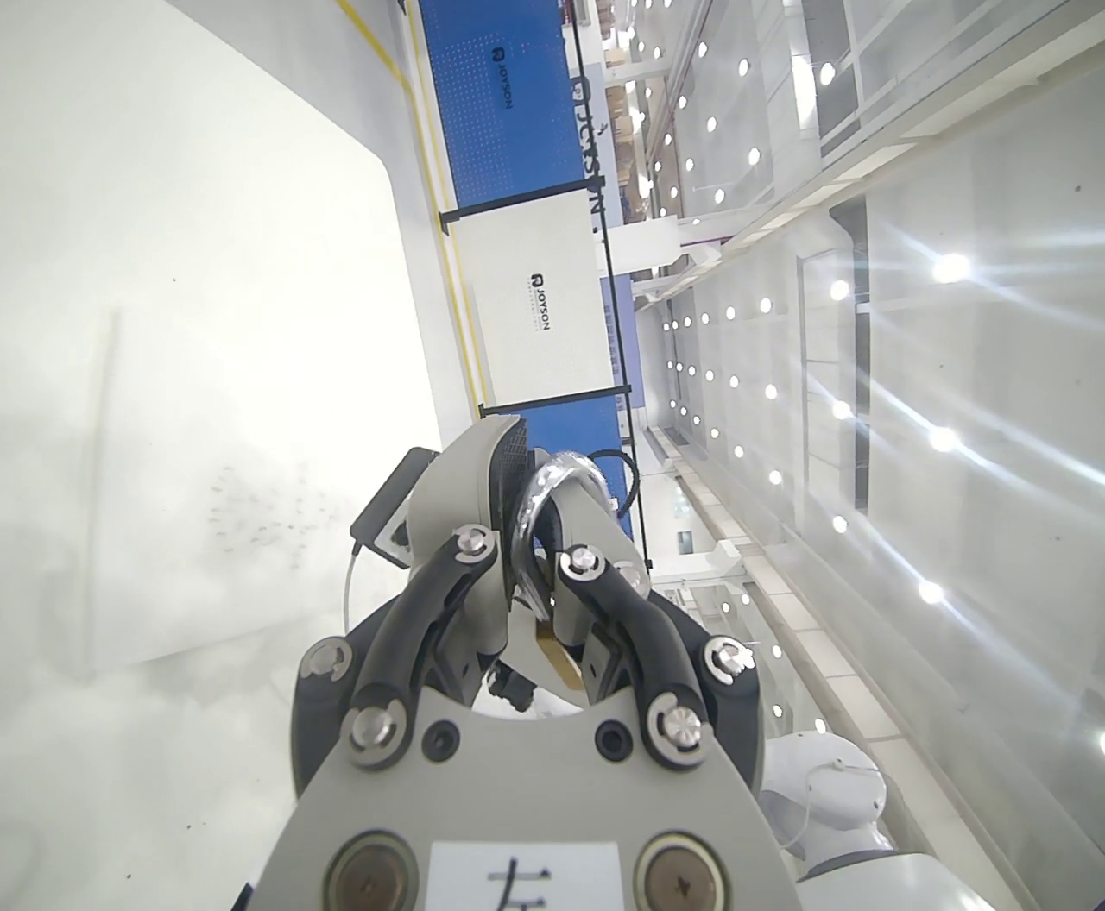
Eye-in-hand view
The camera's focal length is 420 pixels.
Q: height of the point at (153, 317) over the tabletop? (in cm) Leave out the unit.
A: 0.0
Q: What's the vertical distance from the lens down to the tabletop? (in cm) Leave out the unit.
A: 26.0
